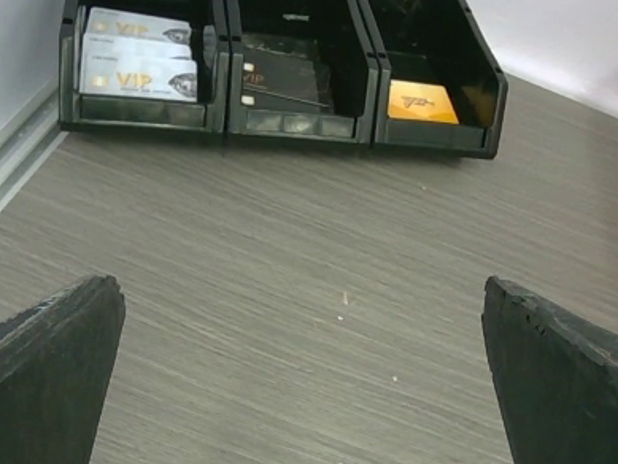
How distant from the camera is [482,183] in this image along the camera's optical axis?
560mm

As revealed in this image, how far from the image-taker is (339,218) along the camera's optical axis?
0.492 m

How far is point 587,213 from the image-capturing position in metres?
0.571

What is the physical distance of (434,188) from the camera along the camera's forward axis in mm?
541

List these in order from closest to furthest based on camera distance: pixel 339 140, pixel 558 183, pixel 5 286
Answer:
pixel 5 286
pixel 339 140
pixel 558 183

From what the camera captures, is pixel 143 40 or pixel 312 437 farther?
pixel 143 40

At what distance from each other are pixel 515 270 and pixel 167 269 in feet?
0.904

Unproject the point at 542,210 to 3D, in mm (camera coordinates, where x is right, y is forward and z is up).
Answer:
(211, 559, 19)

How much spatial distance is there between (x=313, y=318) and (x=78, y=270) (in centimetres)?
15.9

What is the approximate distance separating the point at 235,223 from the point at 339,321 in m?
0.106

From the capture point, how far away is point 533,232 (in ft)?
1.765

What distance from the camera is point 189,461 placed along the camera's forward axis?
1.163ft

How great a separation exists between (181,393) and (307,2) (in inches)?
15.06

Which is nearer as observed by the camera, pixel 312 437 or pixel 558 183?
pixel 312 437

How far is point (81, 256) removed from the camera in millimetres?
417

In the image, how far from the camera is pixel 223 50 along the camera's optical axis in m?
0.462

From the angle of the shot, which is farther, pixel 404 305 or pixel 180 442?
pixel 404 305

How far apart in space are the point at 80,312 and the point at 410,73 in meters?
0.546

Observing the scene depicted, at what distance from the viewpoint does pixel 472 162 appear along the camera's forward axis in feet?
1.885

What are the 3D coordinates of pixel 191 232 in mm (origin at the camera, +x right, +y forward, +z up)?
(-84, 451, 0)

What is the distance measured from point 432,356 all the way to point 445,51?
320mm

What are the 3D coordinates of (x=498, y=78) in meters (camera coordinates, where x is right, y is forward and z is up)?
(0.163, 0.531, 0.132)

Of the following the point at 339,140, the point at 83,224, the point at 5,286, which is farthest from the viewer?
the point at 339,140
